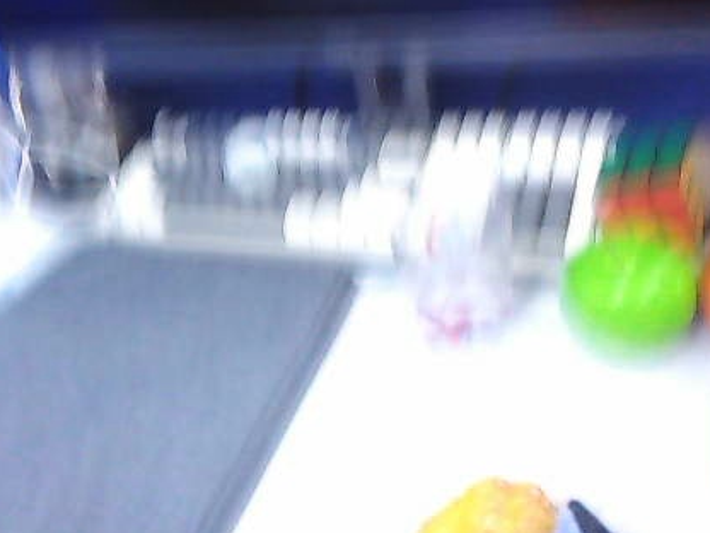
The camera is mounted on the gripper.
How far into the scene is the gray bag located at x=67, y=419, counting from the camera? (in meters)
I'd say 0.513 meters.
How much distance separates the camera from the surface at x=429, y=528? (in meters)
The surface at x=429, y=528 sits about 0.332 meters away.
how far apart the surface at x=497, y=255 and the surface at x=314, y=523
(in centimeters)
Close to 22.1 centimeters.
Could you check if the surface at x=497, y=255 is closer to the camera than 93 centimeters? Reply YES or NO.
YES.
